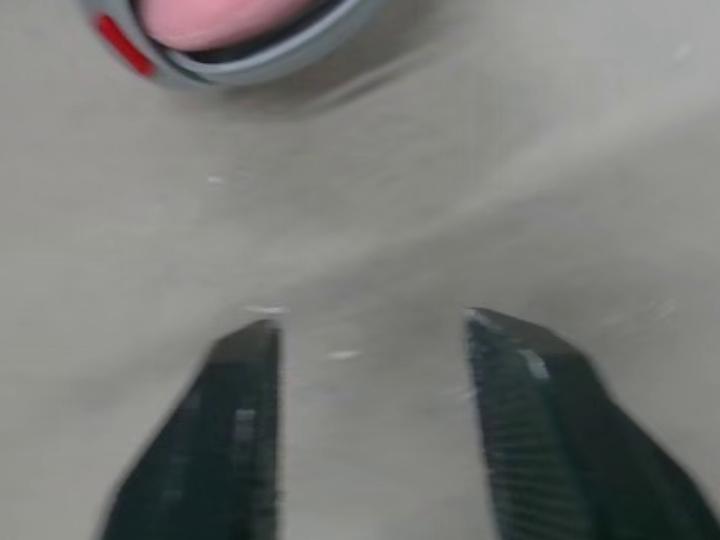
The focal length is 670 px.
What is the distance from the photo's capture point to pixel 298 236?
167mm

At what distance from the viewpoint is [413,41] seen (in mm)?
184

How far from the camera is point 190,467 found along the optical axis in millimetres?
67

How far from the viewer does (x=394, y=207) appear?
0.547ft

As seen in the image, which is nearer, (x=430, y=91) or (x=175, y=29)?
(x=175, y=29)

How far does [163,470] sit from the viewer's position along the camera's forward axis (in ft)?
0.220

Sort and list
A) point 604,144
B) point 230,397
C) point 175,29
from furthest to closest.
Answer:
point 604,144 > point 175,29 > point 230,397

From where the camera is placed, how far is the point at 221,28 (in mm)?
126

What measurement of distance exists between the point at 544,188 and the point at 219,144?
0.085 m

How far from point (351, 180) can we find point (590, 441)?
114mm

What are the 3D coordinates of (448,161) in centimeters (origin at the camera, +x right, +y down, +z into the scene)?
(2.2, -2.7, 17.0)

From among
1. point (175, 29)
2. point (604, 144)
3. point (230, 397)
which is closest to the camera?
point (230, 397)

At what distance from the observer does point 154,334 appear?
16.3 cm

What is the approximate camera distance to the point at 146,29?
13.1 cm

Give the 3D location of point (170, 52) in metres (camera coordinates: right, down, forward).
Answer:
(-0.039, -0.044, 0.135)

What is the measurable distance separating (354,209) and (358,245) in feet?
0.033

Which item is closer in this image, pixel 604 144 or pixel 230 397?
pixel 230 397

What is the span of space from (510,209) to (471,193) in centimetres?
1.0

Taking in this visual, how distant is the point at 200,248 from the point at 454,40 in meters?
0.087

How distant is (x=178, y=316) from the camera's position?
0.164 meters

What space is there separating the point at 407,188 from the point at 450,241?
0.018m

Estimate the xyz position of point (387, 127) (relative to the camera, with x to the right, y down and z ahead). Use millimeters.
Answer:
(7, -37, 176)

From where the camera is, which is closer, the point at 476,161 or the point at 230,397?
the point at 230,397
